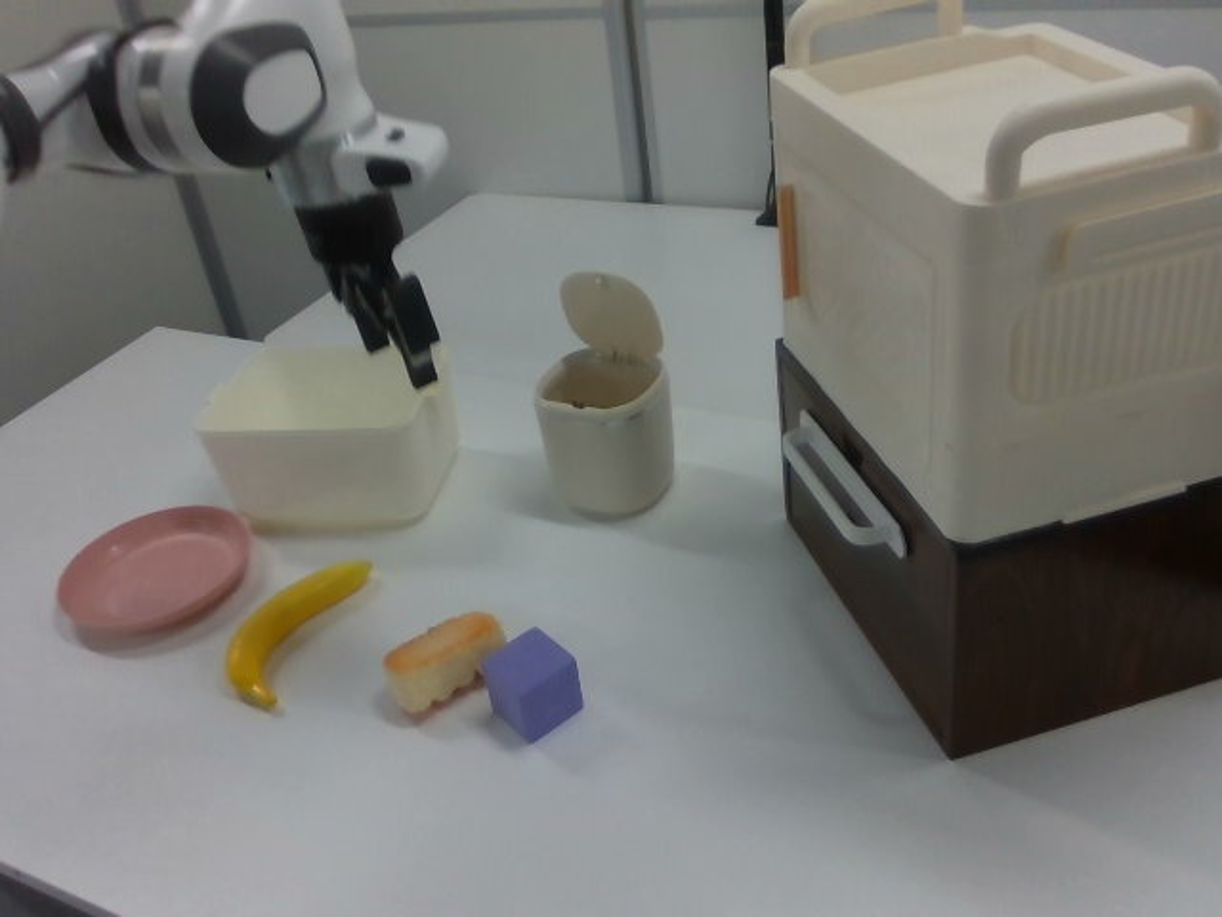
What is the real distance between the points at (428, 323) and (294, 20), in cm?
23.7
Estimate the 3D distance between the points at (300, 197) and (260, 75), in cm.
12.9
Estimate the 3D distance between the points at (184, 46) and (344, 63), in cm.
12.7
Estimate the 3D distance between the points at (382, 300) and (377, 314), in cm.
1.2
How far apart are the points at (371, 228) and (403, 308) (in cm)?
6.5
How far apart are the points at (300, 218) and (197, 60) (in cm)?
17.8
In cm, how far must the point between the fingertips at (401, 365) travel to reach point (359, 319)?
5.6
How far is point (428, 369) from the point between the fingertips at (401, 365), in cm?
5.9
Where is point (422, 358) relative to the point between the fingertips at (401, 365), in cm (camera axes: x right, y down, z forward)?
2.7, -0.2, -5.5
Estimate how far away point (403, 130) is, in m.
0.86
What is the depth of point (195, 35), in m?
0.73
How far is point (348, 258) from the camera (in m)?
0.89
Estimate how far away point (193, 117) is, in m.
0.72
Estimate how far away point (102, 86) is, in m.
0.75
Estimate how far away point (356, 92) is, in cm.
84.1
